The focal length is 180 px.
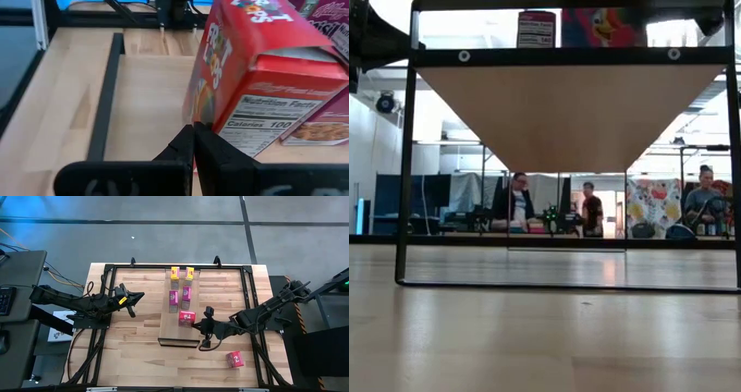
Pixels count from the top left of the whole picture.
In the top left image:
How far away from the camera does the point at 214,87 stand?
103 millimetres

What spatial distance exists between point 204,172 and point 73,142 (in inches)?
12.04

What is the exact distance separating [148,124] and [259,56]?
133mm

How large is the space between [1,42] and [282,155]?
67.0cm

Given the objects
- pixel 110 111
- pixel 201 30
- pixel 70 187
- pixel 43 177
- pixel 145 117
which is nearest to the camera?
pixel 70 187

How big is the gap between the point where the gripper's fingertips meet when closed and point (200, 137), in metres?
0.026

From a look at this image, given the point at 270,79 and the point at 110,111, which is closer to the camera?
the point at 270,79

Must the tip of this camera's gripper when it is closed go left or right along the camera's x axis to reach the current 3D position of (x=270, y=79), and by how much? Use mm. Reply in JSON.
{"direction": "right", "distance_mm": 26}

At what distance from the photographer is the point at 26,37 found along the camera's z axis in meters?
0.488

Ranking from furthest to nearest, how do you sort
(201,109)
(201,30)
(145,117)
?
(201,30)
(145,117)
(201,109)

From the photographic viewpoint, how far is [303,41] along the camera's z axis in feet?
0.227

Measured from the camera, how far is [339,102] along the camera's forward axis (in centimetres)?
12.5

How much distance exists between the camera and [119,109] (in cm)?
18.7

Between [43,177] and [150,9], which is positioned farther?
[150,9]

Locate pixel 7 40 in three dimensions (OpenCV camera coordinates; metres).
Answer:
(-0.457, -0.155, 0.473)

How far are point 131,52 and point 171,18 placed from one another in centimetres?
19.5

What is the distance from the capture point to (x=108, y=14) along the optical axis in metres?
0.573

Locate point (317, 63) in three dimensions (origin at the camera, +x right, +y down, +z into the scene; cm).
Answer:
(5.6, -1.4, 7.1)

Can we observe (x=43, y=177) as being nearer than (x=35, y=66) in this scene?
Yes

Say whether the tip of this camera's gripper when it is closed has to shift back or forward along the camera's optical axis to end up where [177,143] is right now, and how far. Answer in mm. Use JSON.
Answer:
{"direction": "back", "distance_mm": 34}

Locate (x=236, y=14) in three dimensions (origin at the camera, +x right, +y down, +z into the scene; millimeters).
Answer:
(29, -41, 87)

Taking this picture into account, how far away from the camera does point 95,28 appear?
0.552 metres

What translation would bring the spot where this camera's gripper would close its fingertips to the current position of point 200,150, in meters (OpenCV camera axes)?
(0.000, 0.006, -0.025)

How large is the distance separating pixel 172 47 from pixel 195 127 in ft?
1.490

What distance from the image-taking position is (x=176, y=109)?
0.195 meters

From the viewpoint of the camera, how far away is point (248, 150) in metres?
0.117

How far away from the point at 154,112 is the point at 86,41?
0.430 m
